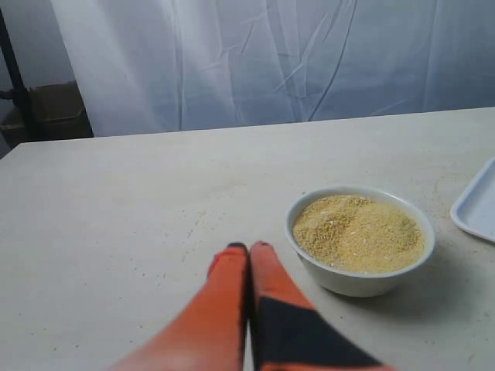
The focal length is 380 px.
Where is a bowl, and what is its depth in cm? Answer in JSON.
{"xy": [349, 284], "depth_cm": 30.1}
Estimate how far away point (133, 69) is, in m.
0.763
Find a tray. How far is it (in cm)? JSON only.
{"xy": [473, 212], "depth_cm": 42.6}
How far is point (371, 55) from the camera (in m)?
0.747
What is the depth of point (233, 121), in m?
0.817
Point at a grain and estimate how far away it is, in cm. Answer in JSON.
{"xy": [353, 233], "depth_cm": 35.6}
